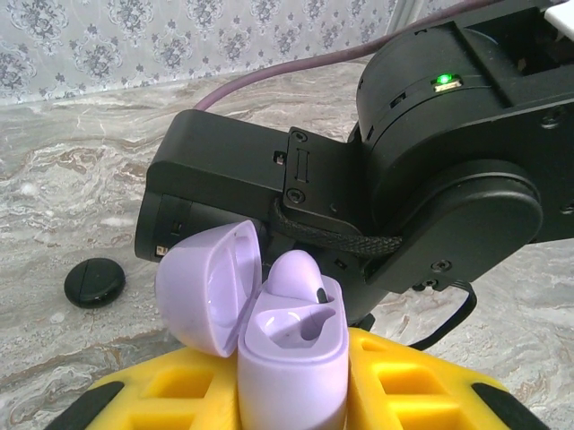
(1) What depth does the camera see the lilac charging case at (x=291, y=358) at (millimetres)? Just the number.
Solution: 57
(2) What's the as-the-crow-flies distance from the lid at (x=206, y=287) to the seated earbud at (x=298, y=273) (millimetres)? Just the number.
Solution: 25
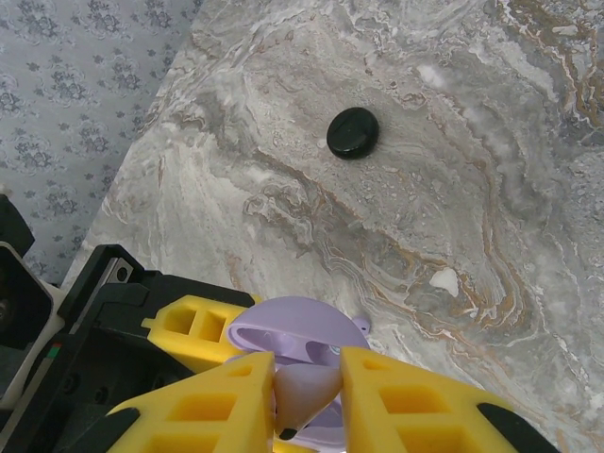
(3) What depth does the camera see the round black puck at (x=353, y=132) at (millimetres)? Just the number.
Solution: 326
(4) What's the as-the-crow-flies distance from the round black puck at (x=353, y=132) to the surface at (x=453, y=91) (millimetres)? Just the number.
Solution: 88
